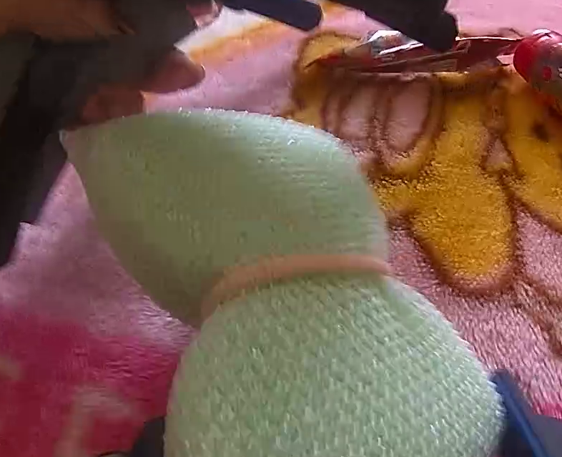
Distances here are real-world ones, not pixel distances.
1. Point (22,241) to point (226,123), how far?
132 millimetres.
2. Estimate depth: point (186,299).
93 millimetres.
3. How far do you reckon point (186,299) is from point (462,106)?
162 millimetres.
4. Quick check: how far is point (292,230) from point (68,202)?
139 millimetres.
5. Is point (292,230) more in the foreground than point (462,106)?
Yep.
6. What's the depth of point (22,241) in this frame?
175 millimetres.
7. Which is further into the scene, point (226,123) or point (349,28)?
Point (349,28).
